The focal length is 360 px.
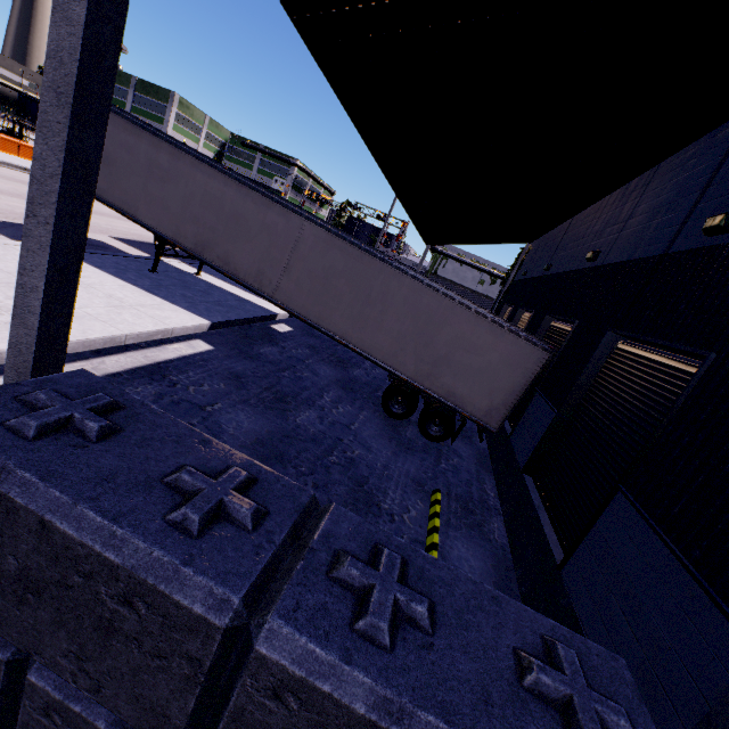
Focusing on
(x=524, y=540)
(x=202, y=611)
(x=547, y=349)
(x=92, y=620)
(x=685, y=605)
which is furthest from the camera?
(x=547, y=349)

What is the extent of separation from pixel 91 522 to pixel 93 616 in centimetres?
45

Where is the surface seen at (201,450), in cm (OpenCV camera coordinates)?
(-102, 54, 227)

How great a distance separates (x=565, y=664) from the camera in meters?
1.80

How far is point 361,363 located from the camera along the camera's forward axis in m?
14.5

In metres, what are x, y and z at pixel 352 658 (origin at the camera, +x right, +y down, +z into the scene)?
(-0.05, 1.20, 1.48)

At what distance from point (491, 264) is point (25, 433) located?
71.8m

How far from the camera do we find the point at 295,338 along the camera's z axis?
531 inches

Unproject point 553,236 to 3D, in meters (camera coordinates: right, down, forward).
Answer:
(8.83, -6.00, 17.08)

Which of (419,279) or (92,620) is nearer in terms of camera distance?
(92,620)

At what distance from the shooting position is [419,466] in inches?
356

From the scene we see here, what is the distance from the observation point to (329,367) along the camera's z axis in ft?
40.8

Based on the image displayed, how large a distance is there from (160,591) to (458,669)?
1335 millimetres

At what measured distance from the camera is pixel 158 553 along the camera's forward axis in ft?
5.14

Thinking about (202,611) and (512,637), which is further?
(512,637)

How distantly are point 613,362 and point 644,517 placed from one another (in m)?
3.64

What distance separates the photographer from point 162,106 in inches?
2450

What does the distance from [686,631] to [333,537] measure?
137 inches

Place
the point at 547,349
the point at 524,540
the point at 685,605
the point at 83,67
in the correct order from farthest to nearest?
1. the point at 547,349
2. the point at 524,540
3. the point at 685,605
4. the point at 83,67

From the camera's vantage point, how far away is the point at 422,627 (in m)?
1.74

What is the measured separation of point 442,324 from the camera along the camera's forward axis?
393 inches

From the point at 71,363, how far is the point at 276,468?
4.07 meters

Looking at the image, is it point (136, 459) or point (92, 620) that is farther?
point (136, 459)
